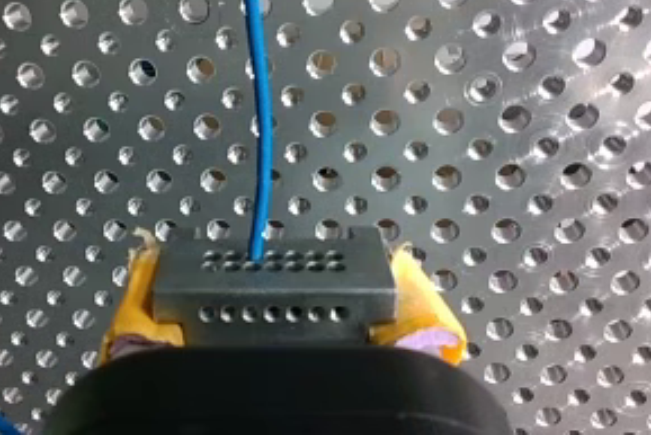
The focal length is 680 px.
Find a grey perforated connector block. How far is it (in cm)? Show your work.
Pixel: (309, 296)
Opposite edges: (154, 286), (395, 286)
Size in pixels = 395 - 154 = 241 px
Actual size ~ 4.2 cm
Distance = focal length * actual size / size in pixels = 680 * 4.2 / 241 = 11.9 cm
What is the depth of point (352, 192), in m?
0.235
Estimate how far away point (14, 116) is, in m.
0.241
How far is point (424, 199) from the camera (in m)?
0.233
